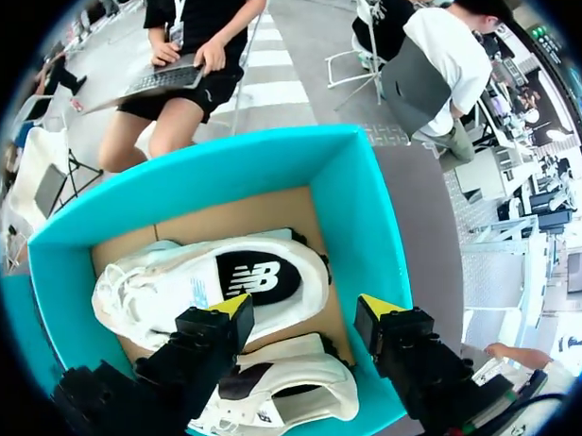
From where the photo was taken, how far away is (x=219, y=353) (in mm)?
63

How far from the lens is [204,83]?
433mm

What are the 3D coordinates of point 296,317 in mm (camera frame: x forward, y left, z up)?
(145, -3, -79)

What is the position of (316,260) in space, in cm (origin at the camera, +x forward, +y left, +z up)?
(13.1, -1.7, -2.9)

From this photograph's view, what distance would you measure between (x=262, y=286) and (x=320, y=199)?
0.118 m

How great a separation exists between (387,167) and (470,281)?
1994 millimetres

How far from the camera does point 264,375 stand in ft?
0.501

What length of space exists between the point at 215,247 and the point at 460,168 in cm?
212.3

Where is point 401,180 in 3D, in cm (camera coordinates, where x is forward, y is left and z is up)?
(30.6, -19.1, 6.7)

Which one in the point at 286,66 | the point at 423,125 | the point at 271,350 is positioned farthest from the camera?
the point at 286,66

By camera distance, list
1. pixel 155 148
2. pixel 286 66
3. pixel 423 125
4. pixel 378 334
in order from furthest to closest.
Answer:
pixel 286 66 > pixel 423 125 > pixel 155 148 > pixel 378 334

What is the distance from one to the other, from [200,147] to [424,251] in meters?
0.365

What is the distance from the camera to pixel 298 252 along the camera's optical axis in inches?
5.32

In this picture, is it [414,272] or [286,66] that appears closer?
[414,272]

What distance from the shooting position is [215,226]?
230mm

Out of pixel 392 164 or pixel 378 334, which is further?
pixel 392 164

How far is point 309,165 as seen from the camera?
0.604ft

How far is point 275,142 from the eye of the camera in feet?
0.398

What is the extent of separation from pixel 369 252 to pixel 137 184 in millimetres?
187

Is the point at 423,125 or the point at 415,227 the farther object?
the point at 423,125

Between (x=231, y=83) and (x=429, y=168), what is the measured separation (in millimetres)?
636

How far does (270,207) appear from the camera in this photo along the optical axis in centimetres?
24.5

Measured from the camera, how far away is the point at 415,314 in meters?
0.073
